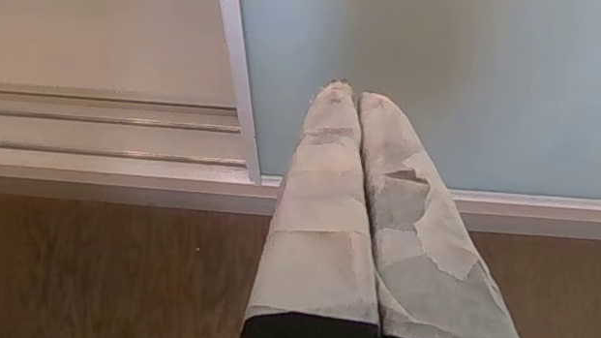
Would you say point (599, 137) sits under 90 centimeters away from the camera? Return a boolean.
Answer: True
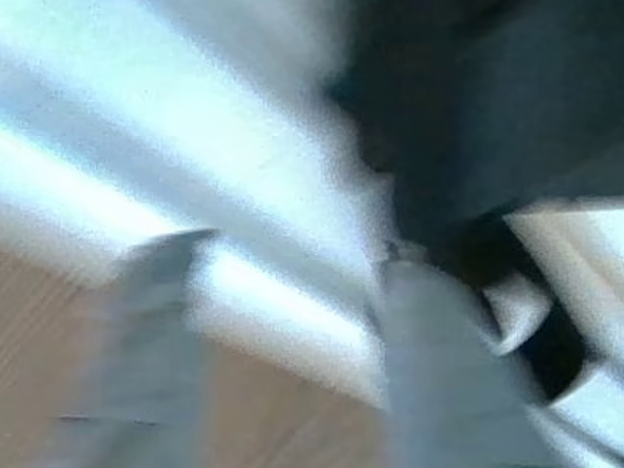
Would you say point (301, 62) sits under 10 centimeters away from the camera? Return a boolean.
Answer: False
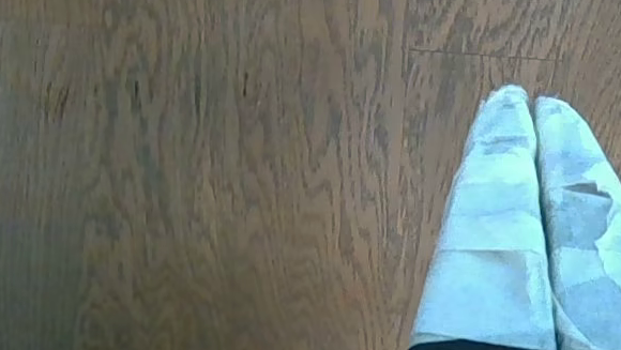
Would you say point (341, 184) sits under 100 centimeters away from the camera? Return a boolean.
Answer: True
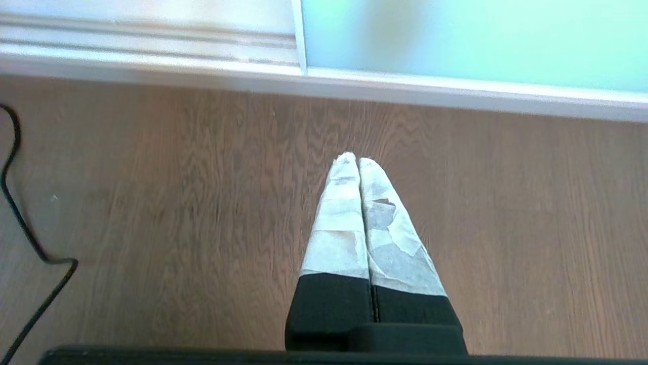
Would you say point (492, 205) sits under 50 centimeters away from the camera? Return a boolean.
Answer: False
